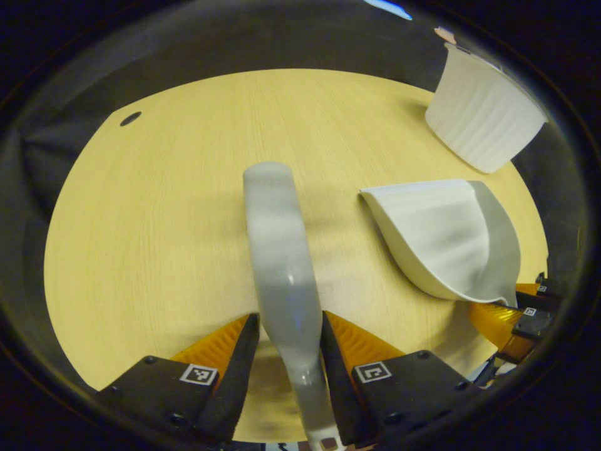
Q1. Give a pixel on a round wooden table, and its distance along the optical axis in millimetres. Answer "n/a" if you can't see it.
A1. (x=154, y=219), 170mm

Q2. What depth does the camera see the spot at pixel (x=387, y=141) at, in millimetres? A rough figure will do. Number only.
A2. 240

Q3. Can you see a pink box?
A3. no

